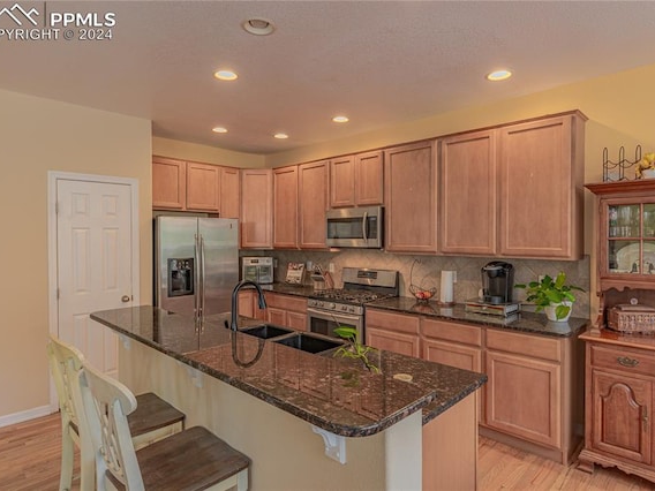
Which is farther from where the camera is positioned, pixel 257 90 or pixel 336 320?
pixel 336 320

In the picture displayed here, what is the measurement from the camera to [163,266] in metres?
4.14

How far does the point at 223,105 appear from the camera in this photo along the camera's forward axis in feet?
11.8

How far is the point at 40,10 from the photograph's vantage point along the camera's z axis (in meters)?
2.14

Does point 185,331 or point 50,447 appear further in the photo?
point 50,447

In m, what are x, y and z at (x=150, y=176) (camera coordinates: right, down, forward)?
(-1.80, -0.70, 4.19)

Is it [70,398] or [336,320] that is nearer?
[70,398]

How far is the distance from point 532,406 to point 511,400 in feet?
0.46

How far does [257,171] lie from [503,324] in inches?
139

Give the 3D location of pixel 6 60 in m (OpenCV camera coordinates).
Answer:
(-2.11, -1.22, 2.73)

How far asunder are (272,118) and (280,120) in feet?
0.34

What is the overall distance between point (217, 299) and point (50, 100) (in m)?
2.37

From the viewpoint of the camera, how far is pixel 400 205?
12.5ft

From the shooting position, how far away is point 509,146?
3.08 meters

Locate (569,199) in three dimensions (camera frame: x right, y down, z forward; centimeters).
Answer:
(168, -32, 276)

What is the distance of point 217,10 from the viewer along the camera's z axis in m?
2.09

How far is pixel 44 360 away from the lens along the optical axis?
3564 millimetres

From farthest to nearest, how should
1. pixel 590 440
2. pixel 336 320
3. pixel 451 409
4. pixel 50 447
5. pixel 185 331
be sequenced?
pixel 336 320 → pixel 50 447 → pixel 590 440 → pixel 185 331 → pixel 451 409

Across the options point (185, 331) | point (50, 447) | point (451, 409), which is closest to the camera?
point (451, 409)

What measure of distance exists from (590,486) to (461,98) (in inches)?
115

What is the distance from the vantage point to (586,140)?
9.75ft

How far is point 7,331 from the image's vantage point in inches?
134

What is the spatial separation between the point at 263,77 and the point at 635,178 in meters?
2.68
